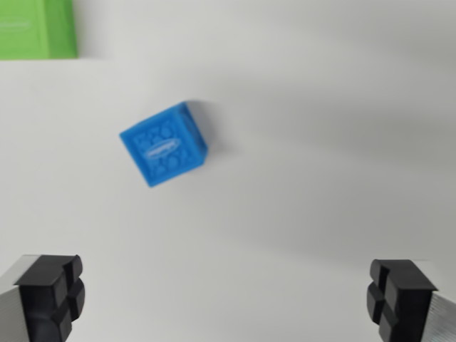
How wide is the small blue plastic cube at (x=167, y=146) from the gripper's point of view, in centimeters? 6.3cm
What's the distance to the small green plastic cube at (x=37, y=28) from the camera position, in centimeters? 27.7cm
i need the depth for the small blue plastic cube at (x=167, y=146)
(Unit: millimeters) 305mm
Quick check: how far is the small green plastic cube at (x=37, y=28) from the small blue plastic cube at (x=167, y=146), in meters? 0.132m
